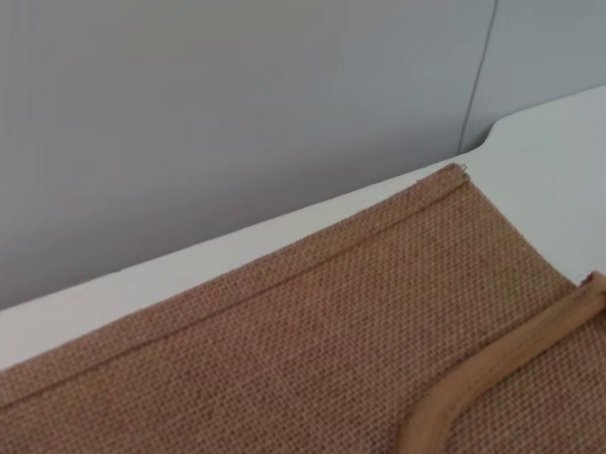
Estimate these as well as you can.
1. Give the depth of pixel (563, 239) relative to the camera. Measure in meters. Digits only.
0.312
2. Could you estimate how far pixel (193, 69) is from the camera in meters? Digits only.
0.273
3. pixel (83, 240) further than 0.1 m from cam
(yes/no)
Yes.
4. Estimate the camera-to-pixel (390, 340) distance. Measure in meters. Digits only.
0.232
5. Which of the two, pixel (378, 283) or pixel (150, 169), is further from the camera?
pixel (150, 169)
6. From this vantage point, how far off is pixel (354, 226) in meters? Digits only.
0.266
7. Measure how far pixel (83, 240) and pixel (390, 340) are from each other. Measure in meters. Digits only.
0.165
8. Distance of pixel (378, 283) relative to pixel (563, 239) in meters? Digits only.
0.124
